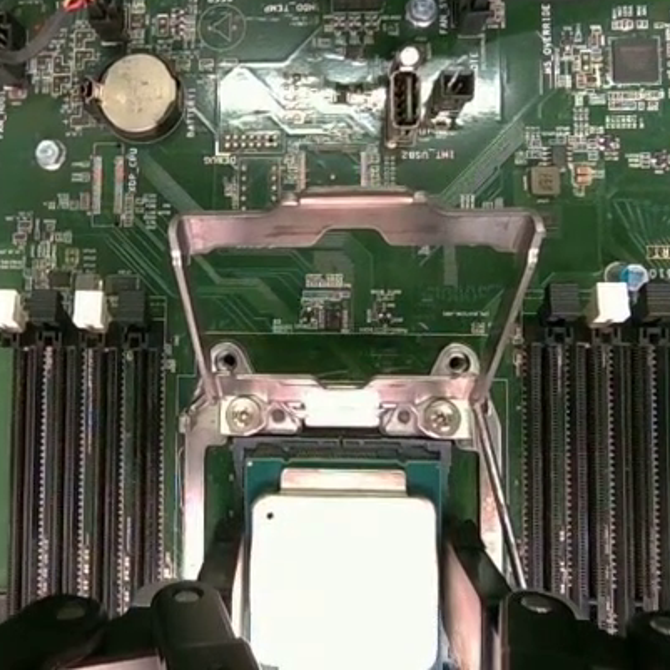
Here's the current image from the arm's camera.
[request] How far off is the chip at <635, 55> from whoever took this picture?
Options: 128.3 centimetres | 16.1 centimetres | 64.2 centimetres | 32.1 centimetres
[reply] 16.1 centimetres
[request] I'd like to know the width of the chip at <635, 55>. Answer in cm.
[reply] 1.1 centimetres.
